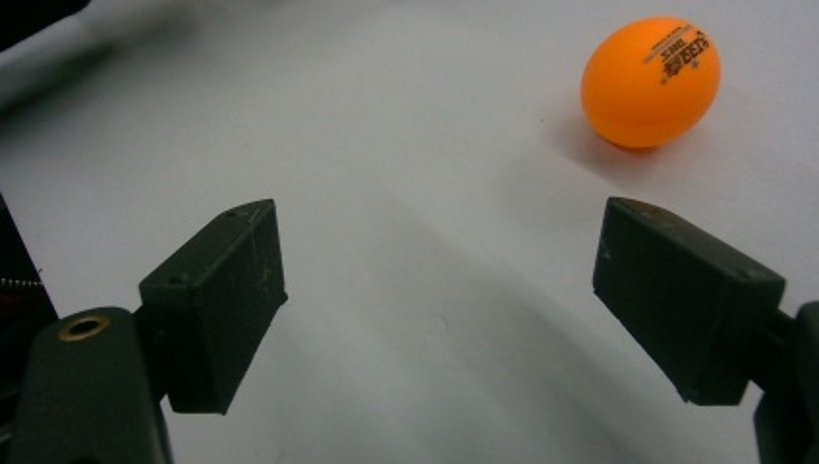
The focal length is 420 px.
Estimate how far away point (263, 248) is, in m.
0.09
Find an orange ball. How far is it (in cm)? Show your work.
Position in the image: (649, 86)
Edges: (607, 39), (692, 124)
Apparent size = √((692 - 607)² + (124 - 39)²) = 120 px
Physical size ≈ 3.6 cm
Depth = focal length × physical size / apparent size = 420 × 3.6 / 120 = 12.6 cm
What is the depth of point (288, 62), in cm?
21.7
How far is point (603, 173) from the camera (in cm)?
14.8
